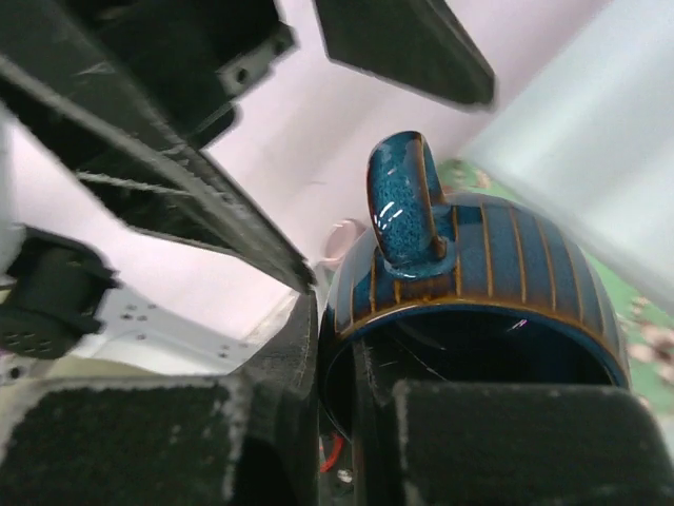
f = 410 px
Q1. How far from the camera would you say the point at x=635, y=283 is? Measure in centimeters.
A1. 37 cm

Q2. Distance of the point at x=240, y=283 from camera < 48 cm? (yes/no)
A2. no

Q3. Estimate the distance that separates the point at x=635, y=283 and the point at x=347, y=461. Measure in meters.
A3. 0.37 m

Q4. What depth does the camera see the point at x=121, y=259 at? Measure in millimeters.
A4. 716 mm

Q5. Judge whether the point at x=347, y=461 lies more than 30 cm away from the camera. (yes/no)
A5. yes

